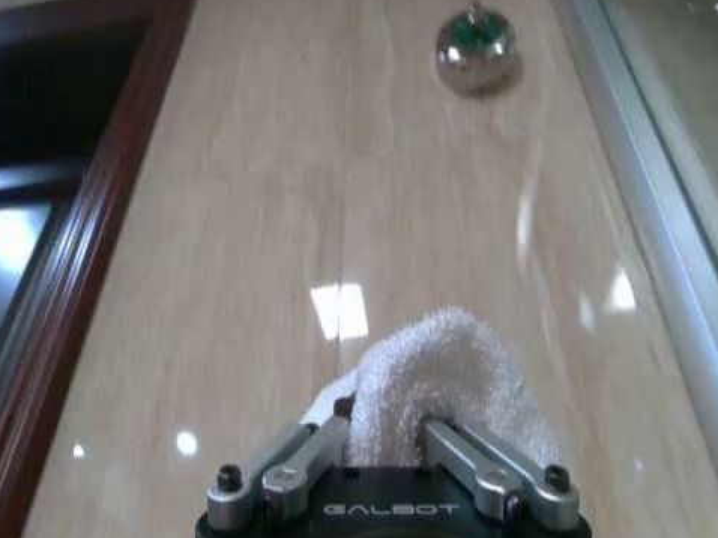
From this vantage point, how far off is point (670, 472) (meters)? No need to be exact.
Around 0.30 meters.
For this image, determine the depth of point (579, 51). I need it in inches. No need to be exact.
Maybe 20 inches.
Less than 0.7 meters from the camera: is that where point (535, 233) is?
yes
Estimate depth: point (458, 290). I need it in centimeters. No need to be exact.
40 centimeters from the camera.
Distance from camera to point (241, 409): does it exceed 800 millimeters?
no
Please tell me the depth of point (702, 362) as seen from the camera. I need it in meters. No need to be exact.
Point (702, 362) sits about 0.32 meters away.
